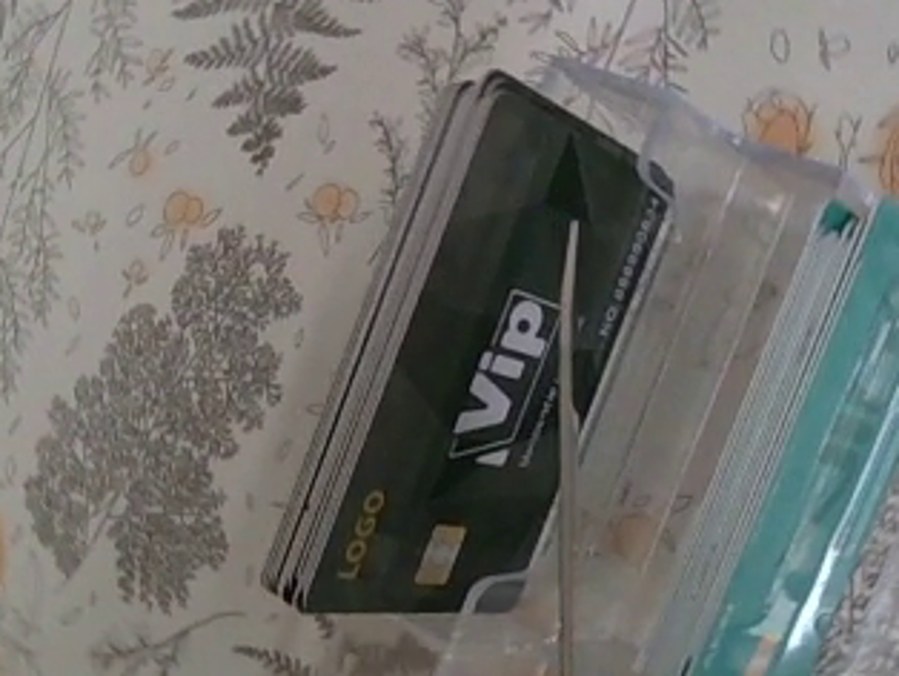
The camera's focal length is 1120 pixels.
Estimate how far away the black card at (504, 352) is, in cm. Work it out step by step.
True span ≈ 8.6 cm
Opposite edges: (412, 610), (586, 125)
Span in pixels = √((586 − 412)² + (610 − 125)²) = 515 px
Distance from the camera = focal length × true span / span in pixels = 1120 × 8.6 / 515 = 18.7 cm
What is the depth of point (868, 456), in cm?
21.1
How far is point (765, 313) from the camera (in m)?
0.193
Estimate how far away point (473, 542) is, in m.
0.192
